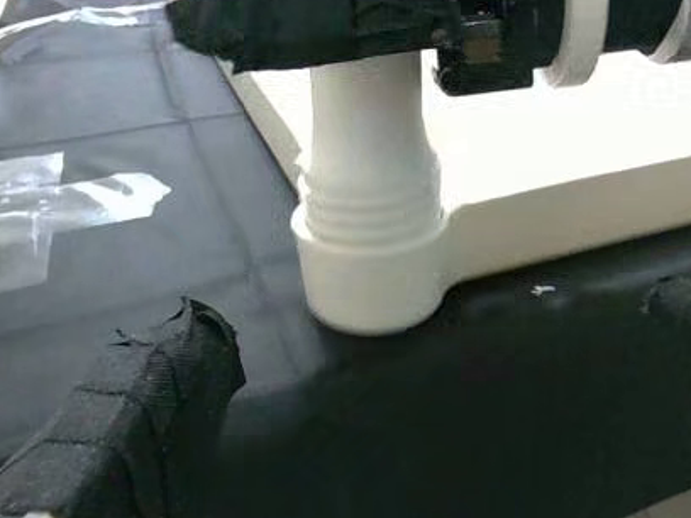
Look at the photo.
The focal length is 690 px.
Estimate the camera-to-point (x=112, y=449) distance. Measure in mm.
72 mm
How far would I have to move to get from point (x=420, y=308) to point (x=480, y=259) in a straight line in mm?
37 mm
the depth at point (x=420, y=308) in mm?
267 mm
